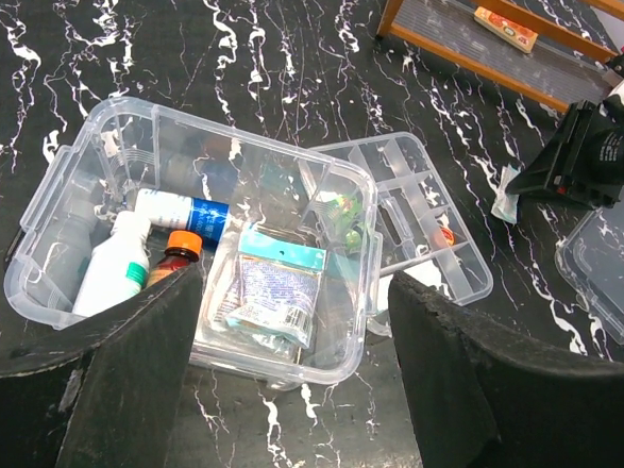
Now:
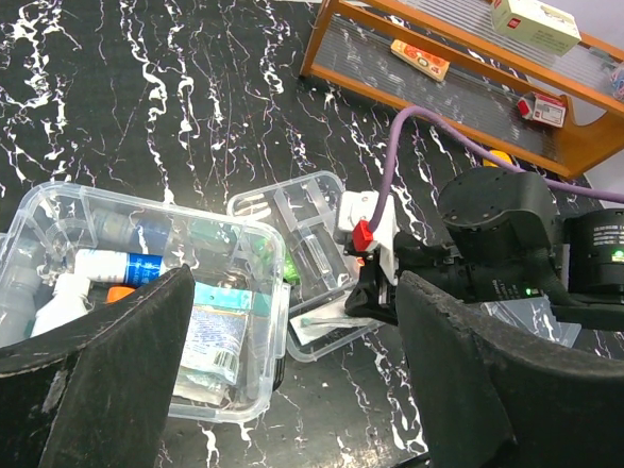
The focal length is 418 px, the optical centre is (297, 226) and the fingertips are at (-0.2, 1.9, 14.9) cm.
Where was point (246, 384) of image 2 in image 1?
[321, 348]
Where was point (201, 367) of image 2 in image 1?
[270, 324]
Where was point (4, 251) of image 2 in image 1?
[66, 169]
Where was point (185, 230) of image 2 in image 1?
[252, 182]
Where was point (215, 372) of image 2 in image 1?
[285, 332]
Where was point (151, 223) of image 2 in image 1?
[218, 168]
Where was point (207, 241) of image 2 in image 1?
[275, 197]
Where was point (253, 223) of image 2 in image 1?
[341, 163]
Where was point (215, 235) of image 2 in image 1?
[284, 191]
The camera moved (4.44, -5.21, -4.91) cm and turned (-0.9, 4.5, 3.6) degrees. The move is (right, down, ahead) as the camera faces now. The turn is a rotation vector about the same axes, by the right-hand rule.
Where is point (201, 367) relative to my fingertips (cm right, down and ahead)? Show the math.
Match in image 1: (270, 324)
Lens distortion: small
Without the rotation = (270, 324) rotated by (0.9, -4.5, -3.6) degrees = (243, 320)
Disparity in y = 320 − 367 = -47 px
Pixels from centre = 320 − 226 = 94 px
Depth = (focal length × move down − pixels from centre × move ahead) ÷ disparity = (418 × (-5.21) − 94 × (-4.91)) ÷ (-47) = (-2177.78 − (-461.54)) ÷ (-47) = -1716.24 ÷ (-47) = 36.5 cm
Right of the camera = (x − centre x) × depth ÷ focal length = (201 − 297) × 36.5 ÷ 418 = -8.4 cm
Down from the camera = (y − centre y) × depth ÷ focal length = (367 − 226) × 36.5 ÷ 418 = 12.3 cm
Offset = (right, down, depth) − fingertips = (-8.4, 12.3, 36.5) − (-0.2, 1.9, 14.9) = (-8.2, 10.4, 21.6) cm
Between the fingers? no
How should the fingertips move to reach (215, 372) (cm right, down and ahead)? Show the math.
Match in image 1: (285, 332)
Lens distortion: small
Without the rotation = (285, 332) rotated by (0.9, -4.5, -3.6) degrees = (259, 327)
Disparity in y = 327 − 372 = -45 px
Pixels from centre = 327 − 226 = 101 px
Depth = (focal length × move down − pixels from centre × move ahead) ÷ disparity = (418 × (-5.21) − 101 × (-4.91)) ÷ (-45) = (-2177.78 − (-495.91)) ÷ (-45) = -1681.87 ÷ (-45) = 37.4 cm
Right of the camera = (x − centre x) × depth ÷ focal length = (215 − 297) × 37.4 ÷ 418 = -7.3 cm
Down from the camera = (y − centre y) × depth ÷ focal length = (372 − 226) × 37.4 ÷ 418 = 13.1 cm
Offset = (right, down, depth) − fingertips = (-7.3, 13.1, 37.4) − (-0.2, 1.9, 14.9) = (-7.1, 11.2, 22.5) cm
Between the fingers? no
